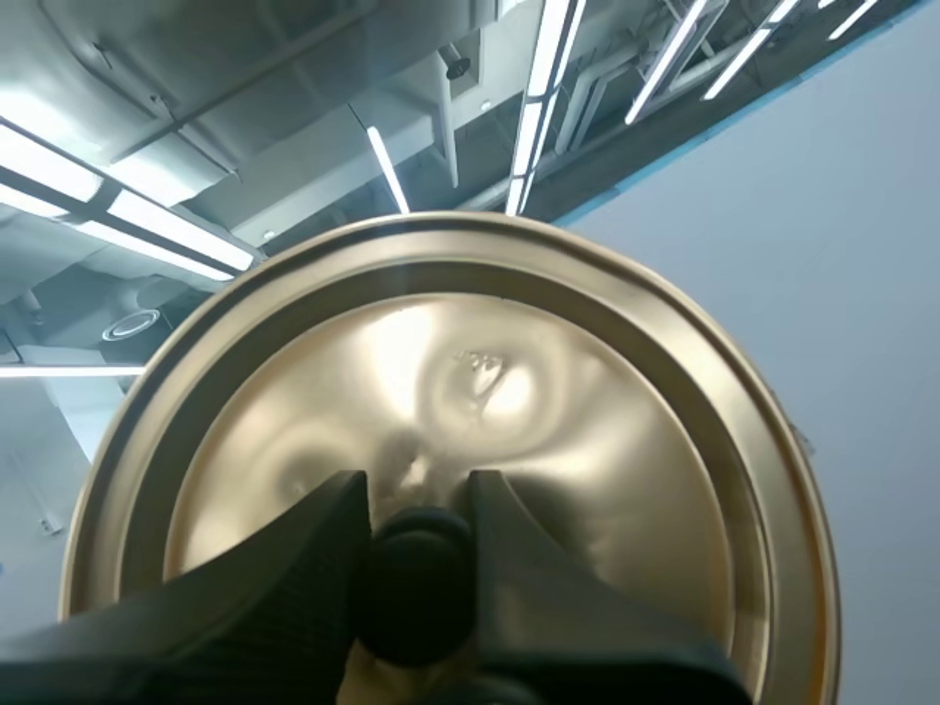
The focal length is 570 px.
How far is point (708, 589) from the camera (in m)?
0.130
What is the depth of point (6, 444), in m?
2.959
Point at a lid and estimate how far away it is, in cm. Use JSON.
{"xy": [588, 426], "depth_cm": 13.8}
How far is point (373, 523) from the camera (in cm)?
13.4
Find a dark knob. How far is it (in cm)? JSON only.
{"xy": [414, 588], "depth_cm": 11.1}
